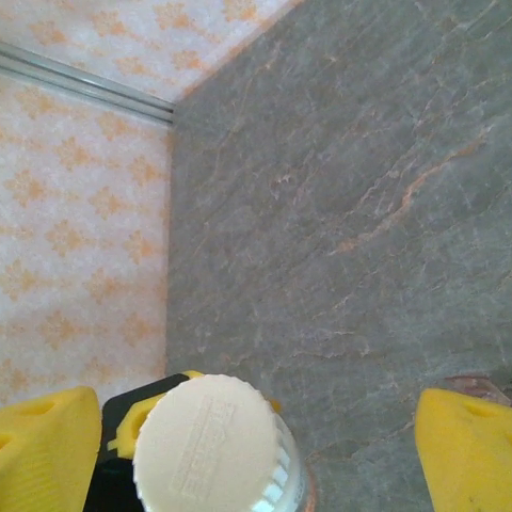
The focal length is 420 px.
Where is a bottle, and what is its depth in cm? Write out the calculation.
Location: (216, 450)
Edges: (137, 443), (294, 443)
Span in pixels = 294 - 137 = 157 px
Actual span ≈ 4.5 cm
Depth = focal length * actual span / span in pixels = 420 * 4.5 / 157 = 12.0 cm
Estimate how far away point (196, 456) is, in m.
0.109
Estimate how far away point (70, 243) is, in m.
0.668
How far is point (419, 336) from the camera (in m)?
0.340
